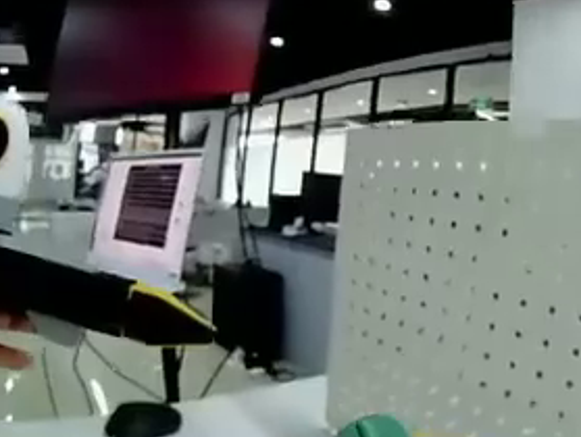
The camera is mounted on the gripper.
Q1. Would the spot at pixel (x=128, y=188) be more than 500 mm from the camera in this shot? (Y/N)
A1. Y.

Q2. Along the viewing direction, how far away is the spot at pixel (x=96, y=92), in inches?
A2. 30.9 in.

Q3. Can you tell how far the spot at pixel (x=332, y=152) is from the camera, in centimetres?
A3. 525.4 cm from the camera.

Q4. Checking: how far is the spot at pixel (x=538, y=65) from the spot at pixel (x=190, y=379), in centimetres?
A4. I'd say 288.7 cm.

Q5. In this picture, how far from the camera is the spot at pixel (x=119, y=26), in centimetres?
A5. The spot at pixel (x=119, y=26) sits about 76.2 cm away.

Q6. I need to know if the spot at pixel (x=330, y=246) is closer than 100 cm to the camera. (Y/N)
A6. N.

